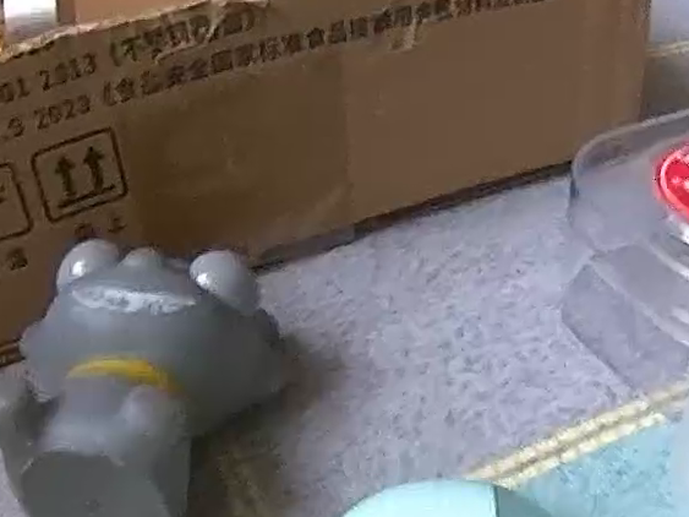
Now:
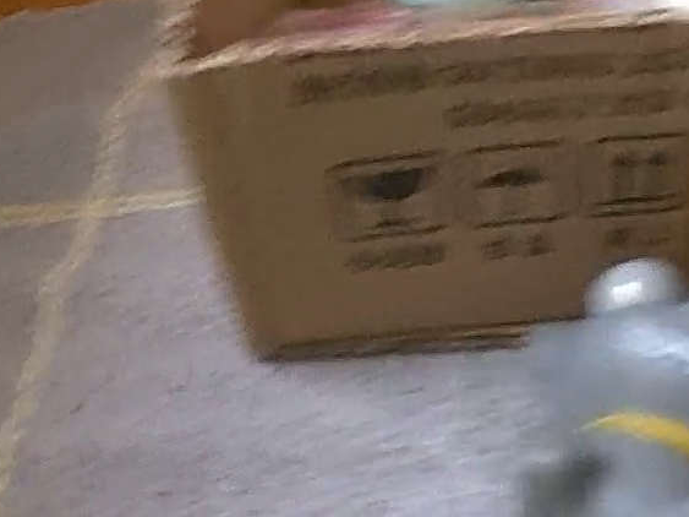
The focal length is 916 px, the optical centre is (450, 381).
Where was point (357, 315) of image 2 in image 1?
out of view
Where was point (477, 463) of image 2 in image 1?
hidden
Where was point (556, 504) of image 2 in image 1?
[24, 443]
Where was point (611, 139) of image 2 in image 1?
[47, 149]
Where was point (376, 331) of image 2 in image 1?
out of view
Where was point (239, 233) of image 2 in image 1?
out of view
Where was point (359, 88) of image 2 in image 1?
out of view
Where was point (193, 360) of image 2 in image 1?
out of view
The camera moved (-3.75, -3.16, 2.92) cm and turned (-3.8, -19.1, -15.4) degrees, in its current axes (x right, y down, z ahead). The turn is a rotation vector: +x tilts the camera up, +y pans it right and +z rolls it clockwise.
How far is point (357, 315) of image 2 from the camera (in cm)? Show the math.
In image 1: out of view, so can't triangulate
Depth ≈ 19.6 cm
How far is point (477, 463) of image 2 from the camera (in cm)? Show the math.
In image 1: hidden, so can't triangulate
Depth ≈ 18.5 cm
